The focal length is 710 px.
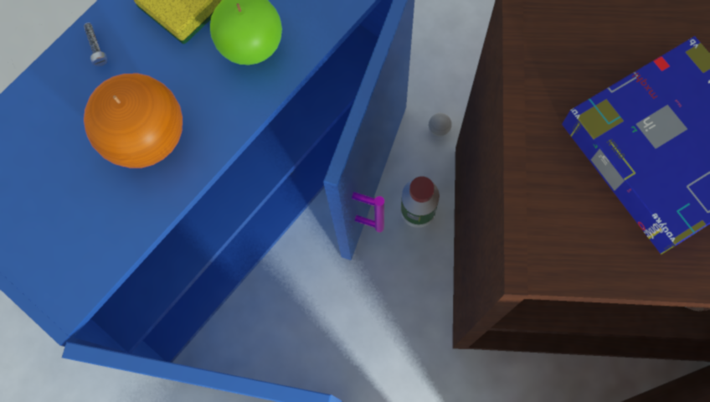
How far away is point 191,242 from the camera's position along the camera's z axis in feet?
2.60

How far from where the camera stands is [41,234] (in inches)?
25.30

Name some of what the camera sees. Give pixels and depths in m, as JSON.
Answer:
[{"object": "bolt", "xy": [97, 54], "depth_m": 0.678}, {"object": "bottle", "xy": [419, 202], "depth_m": 0.876}, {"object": "box", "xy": [655, 142], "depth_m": 0.525}, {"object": "ball", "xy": [439, 124], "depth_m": 0.966}]

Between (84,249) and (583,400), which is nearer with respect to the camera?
(84,249)

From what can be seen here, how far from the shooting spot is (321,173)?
3.190 feet

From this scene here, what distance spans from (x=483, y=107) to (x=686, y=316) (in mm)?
289

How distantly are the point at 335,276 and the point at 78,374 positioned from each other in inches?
13.91

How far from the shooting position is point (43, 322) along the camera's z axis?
618mm

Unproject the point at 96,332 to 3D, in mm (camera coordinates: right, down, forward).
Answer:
(-263, 134, 723)

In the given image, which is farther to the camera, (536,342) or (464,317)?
(536,342)

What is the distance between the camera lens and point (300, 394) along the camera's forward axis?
0.59m

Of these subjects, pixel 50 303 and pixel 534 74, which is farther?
pixel 50 303

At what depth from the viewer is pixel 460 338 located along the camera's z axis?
0.81m

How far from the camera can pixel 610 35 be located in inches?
23.01

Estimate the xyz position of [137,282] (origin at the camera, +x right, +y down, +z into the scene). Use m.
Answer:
(-0.239, 0.090, 0.781)

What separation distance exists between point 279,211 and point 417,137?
0.22m

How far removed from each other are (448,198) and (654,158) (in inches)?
17.94

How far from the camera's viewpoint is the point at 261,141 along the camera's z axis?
82.6cm
